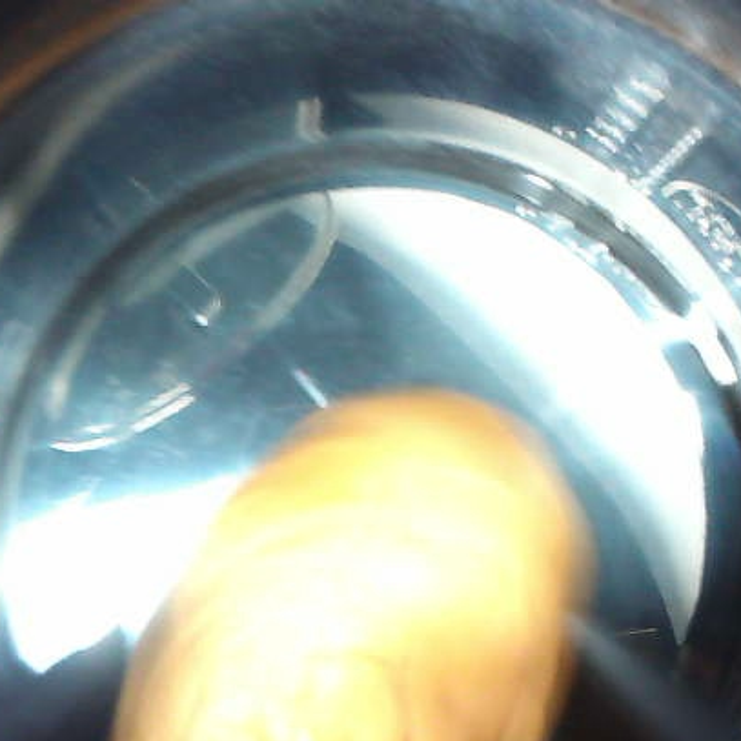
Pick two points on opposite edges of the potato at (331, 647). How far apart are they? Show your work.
Physical span: about 4.5 cm
Edges: (164, 606), (558, 703)
Span in pixels = sqrt((558 - 164)^2 + (703 - 606)^2) = 406 px
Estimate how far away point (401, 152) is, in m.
0.14
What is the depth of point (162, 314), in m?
0.15
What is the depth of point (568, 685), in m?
0.11
